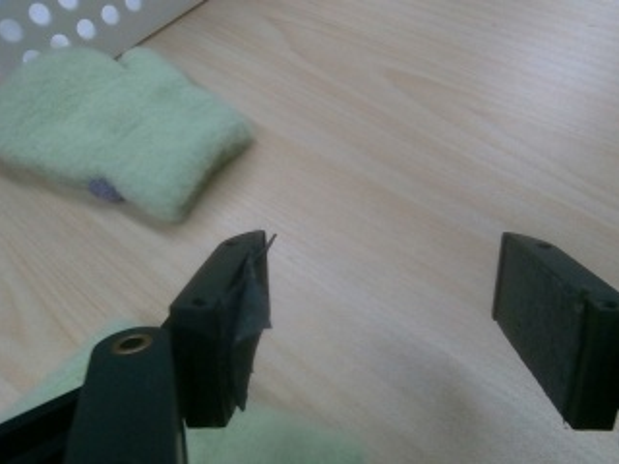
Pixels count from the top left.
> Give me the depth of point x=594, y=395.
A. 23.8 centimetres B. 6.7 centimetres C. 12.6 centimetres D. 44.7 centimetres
B. 6.7 centimetres
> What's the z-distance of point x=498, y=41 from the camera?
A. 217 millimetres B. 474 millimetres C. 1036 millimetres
A. 217 millimetres
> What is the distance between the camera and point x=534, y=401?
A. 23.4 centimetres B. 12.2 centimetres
B. 12.2 centimetres
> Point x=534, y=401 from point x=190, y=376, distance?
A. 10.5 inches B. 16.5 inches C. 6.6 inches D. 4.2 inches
D. 4.2 inches
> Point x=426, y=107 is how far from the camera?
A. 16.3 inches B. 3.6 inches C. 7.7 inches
C. 7.7 inches
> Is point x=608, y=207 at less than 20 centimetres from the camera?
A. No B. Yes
B. Yes
